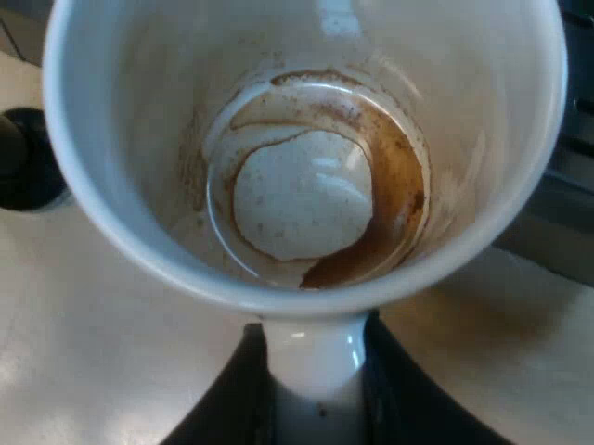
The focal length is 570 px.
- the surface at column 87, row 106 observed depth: 0.10 m.
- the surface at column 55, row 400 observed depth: 0.27 m.
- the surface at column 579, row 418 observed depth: 0.26 m.
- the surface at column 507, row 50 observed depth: 0.11 m.
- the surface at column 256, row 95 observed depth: 0.16 m.
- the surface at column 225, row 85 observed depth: 0.15 m.
